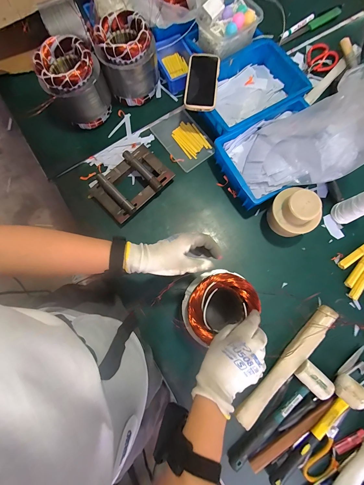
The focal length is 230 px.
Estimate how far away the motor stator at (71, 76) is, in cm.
62.4
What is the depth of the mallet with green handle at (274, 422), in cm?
51.4
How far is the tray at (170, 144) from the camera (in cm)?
68.0
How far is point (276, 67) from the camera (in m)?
0.619
